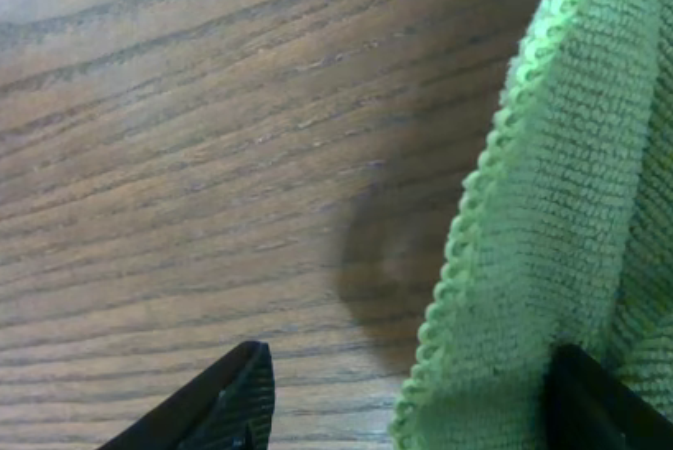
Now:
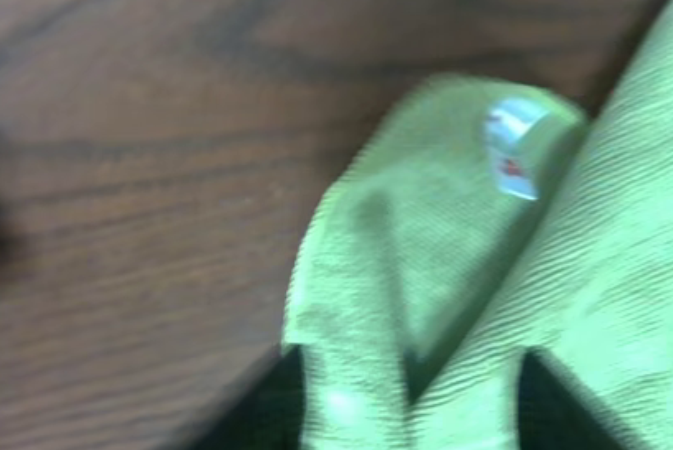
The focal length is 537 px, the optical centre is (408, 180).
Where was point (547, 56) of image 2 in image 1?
out of view
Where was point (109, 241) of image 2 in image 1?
[33, 151]
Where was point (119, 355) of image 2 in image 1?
[45, 296]
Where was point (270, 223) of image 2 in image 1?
[196, 123]
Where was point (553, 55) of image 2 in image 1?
out of view
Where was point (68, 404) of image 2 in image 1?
[4, 349]
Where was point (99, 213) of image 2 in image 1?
[23, 115]
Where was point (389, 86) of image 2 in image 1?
out of view
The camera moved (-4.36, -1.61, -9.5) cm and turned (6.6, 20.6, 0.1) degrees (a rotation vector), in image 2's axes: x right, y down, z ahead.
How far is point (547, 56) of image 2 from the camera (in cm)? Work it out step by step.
In image 1: out of view, so can't triangulate
Depth by eye: about 20.4 cm
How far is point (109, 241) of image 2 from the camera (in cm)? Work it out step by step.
In image 1: (33, 151)
Lens distortion: small
Without the rotation = (33, 151) rotated by (-6.6, -20.6, -0.1) degrees = (-374, 216)
Disparity in x = -374 - 109 = -483 px
Pixels from centre = -374 - 408 = -782 px
Depth = (focal length * move right - pixels from centre * move ahead) / disparity = (537 * (-4.36) - (-782) * (-9.5)) / (-483) = (-2341.32 - 7429) / (-483) = -9770.32 / (-483) = 20.2 cm
